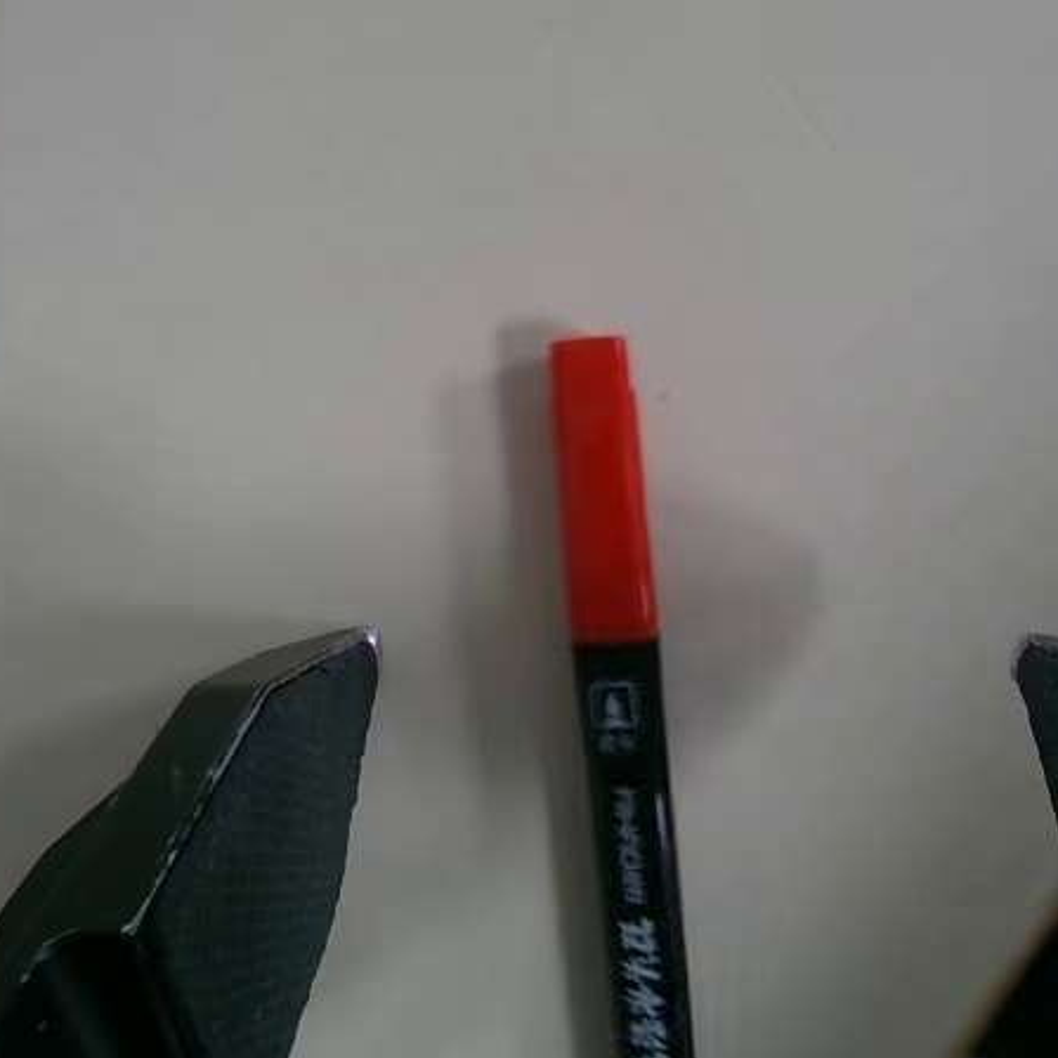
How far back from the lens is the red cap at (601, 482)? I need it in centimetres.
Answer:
10.8 centimetres
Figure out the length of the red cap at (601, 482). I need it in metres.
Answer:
0.036 metres
